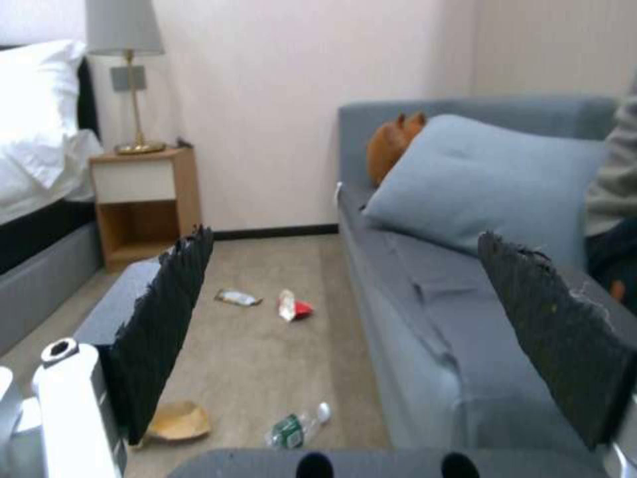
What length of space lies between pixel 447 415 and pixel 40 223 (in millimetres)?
1576

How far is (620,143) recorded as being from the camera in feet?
2.16

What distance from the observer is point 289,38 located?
1.75 meters

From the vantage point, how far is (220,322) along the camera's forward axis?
48.66 inches

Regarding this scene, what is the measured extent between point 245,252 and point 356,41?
1.07m

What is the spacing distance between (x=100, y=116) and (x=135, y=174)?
51.0cm

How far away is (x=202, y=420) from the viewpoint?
81.1cm

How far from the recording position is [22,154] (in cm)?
117.3

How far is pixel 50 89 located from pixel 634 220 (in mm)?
2132

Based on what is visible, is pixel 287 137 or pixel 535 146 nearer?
pixel 535 146

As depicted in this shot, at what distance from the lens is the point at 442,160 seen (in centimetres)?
92.4

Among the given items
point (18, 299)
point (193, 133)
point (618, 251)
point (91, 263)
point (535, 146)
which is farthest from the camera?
point (193, 133)

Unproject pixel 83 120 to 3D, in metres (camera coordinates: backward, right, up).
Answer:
(-1.688, -1.243, 0.469)

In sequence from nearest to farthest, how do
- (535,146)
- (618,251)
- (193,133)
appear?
(618,251) → (535,146) → (193,133)

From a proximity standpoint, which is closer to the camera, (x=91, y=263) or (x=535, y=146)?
(x=535, y=146)

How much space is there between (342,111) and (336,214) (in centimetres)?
46.5

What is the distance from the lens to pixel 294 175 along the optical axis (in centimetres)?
191.1

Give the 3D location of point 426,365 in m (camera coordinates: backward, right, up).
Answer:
(-0.501, 0.168, -0.148)

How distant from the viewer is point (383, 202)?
95.8cm

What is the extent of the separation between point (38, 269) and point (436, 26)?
6.710 feet

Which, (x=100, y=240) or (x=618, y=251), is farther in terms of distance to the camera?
(x=100, y=240)

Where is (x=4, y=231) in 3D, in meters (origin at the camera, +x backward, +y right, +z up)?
(-1.138, -1.115, 0.020)

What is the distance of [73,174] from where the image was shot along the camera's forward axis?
135.3cm
